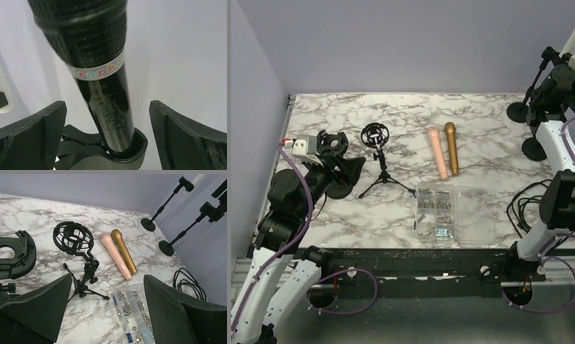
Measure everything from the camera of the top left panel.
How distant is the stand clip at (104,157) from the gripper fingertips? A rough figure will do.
6 cm.
